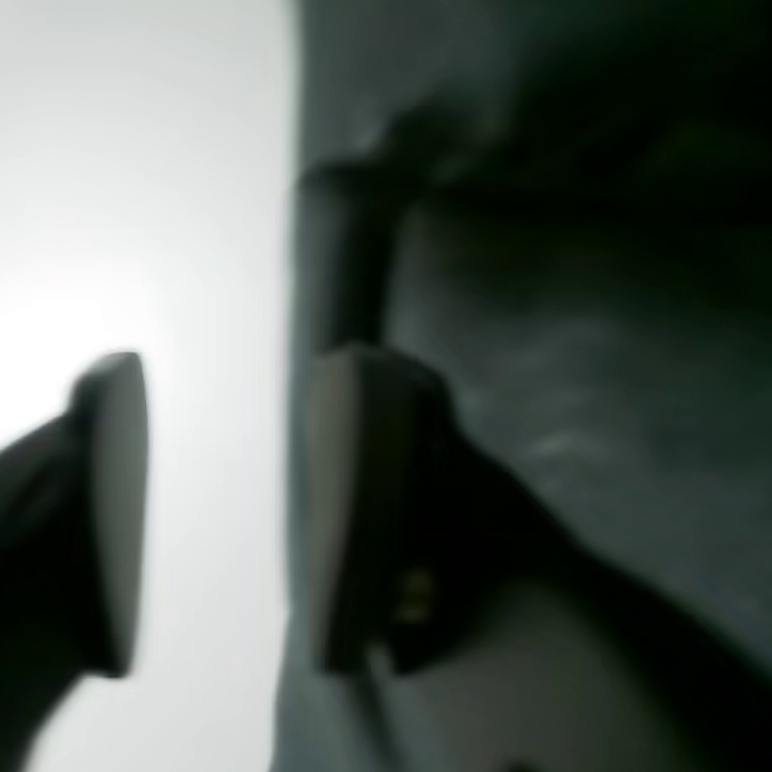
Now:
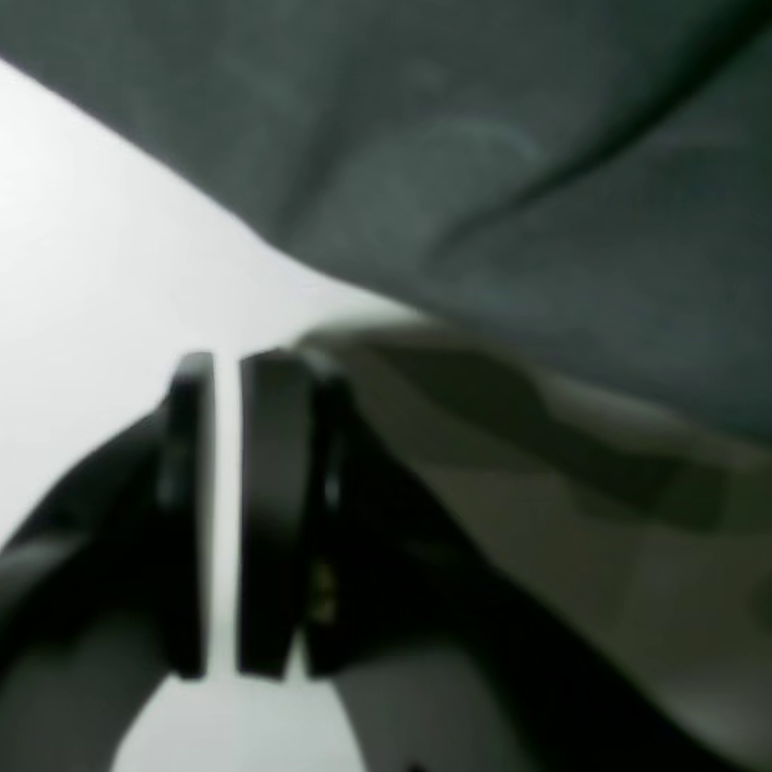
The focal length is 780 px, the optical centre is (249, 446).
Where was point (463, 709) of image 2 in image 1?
on the gripper
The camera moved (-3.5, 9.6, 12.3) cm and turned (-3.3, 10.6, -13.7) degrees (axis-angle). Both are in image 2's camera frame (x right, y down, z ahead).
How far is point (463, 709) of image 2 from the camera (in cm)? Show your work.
Match in image 1: it moves with the camera, so can't triangulate
Depth ~ 6.8 cm
